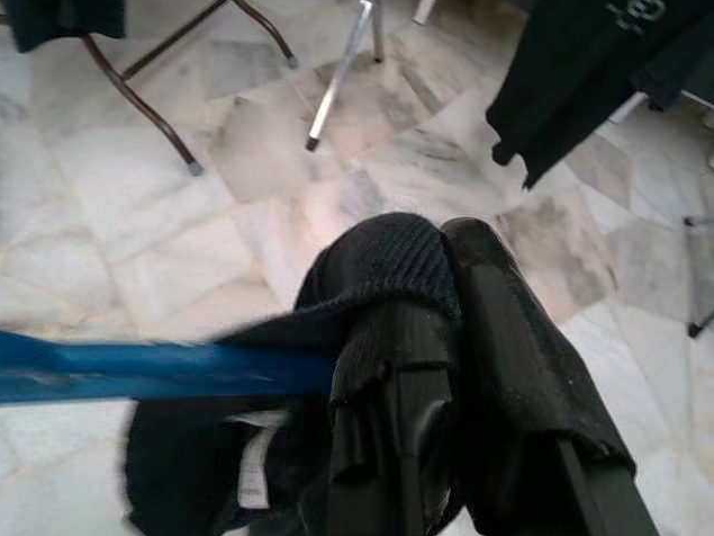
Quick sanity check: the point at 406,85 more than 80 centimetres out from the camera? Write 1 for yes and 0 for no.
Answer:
1
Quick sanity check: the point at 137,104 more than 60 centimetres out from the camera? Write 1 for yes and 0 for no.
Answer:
1
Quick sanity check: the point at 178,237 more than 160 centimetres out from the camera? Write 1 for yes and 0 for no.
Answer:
0
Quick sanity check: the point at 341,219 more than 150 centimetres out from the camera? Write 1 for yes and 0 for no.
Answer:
0
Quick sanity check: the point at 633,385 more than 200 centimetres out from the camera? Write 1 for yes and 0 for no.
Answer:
0
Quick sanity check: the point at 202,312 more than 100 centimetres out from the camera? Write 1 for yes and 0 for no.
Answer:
0
